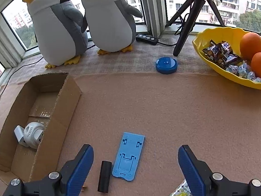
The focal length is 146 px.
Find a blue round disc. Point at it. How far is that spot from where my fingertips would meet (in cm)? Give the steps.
Where the fingertips would meet: pixel (136, 148), depth ≈ 12.9 cm
Blue round disc: pixel (166, 65), depth ≈ 30.3 cm
Forward = object depth − fingertip depth = 30.3 − 12.9 = 17.4 cm
Right of the fingertips ≈ 6.7 cm
Down from the fingertips ≈ -13.1 cm
Distance = √(forward² + right² + down²) = √(17.4² + 6.7² + (-13.1)²) = 22.8 cm
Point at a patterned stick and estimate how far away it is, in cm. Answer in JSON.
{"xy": [178, 195], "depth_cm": 17.0}
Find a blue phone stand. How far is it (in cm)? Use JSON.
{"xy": [128, 158], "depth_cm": 21.9}
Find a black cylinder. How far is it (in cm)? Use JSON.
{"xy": [104, 177], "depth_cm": 20.1}
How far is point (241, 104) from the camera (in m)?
0.231
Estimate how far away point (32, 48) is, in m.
0.547
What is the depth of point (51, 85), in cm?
32.0
